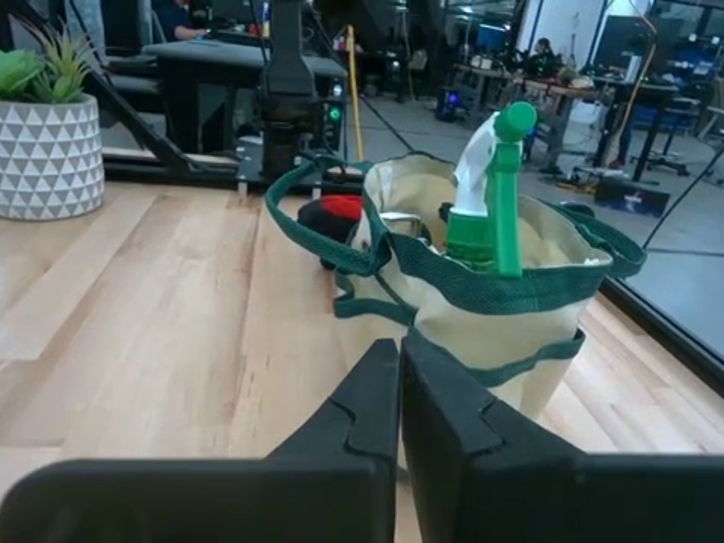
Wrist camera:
Question: What's the distance to the surface at (604,371) from the camera position? No need to be exact. Say it as you would aloud.
Answer: Four hundred sixteen millimetres.

Question: Which of these is closer to the viewer: the surface at (605,163) or the surface at (174,417)?
Answer: The surface at (174,417).

Question: Tell me the distance from the viewpoint to the surface at (638,106). No need to be exact. Say it as you would aloud.
Answer: Four thousand two hundred forty-three millimetres.

Question: How far does the camera sit from the surface at (614,326)? No need to be exact. Say it as you would aloud.
Answer: Four hundred ninety-one millimetres.

Question: How far does the surface at (115,110) lie from the point of view of this shot? No need to be exact. Say it as you would aloud.
Answer: Six hundred fifty-one millimetres.

Question: Depth estimate for the surface at (616,154), please. No need to be exact. Say it as you would aloud.
Answer: Four thousand six hundred forty-seven millimetres.

